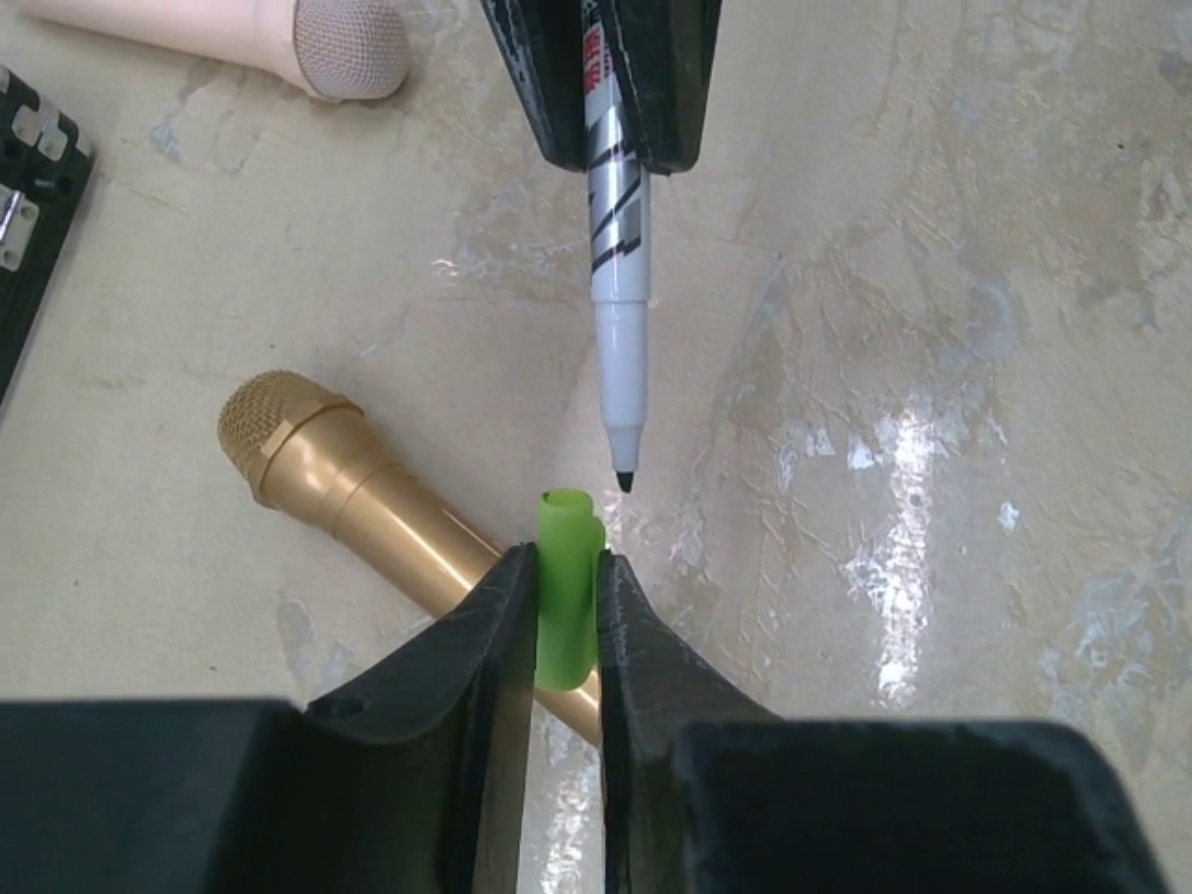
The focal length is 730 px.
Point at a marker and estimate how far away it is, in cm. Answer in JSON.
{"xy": [619, 181], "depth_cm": 11.1}
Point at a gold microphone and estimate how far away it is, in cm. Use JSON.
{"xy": [317, 464], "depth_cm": 24.9}
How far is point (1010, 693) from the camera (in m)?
0.241
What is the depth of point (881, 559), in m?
0.257
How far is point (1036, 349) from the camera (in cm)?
26.6
